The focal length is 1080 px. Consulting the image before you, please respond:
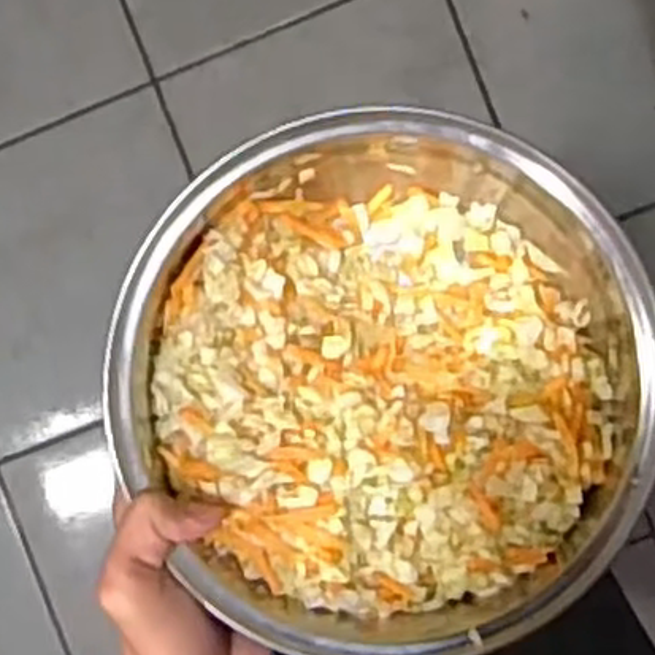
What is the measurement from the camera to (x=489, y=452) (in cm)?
46.0

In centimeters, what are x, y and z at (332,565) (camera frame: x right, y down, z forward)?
(0.2, 10.0, 45.1)

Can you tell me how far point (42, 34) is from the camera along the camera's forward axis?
1449 millimetres

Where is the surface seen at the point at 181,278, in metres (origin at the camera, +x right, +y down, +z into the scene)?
(-0.061, -0.021, 0.458)

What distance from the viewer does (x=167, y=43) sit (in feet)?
4.70

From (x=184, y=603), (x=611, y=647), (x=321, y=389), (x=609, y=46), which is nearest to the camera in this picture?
(x=184, y=603)

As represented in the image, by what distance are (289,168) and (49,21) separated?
108.5 cm

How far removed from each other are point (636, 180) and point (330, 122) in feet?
3.49

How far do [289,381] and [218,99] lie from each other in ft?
3.42

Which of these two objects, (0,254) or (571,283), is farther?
(0,254)

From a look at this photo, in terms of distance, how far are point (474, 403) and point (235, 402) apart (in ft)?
0.34

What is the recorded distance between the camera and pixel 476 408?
47.2cm

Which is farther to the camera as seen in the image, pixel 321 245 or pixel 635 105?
pixel 635 105

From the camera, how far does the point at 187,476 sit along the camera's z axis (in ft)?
1.47

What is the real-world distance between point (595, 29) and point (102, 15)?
2.085ft

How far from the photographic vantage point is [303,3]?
1.43 metres

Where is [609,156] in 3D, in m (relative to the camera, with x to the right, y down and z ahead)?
(0.362, -0.219, 1.395)

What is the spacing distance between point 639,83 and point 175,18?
0.60 metres

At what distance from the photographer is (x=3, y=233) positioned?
4.749 feet

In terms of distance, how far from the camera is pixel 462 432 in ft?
1.53

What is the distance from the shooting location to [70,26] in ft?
4.73

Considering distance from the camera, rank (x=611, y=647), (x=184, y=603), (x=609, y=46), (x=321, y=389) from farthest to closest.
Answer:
(x=609, y=46)
(x=611, y=647)
(x=321, y=389)
(x=184, y=603)

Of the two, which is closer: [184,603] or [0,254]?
[184,603]
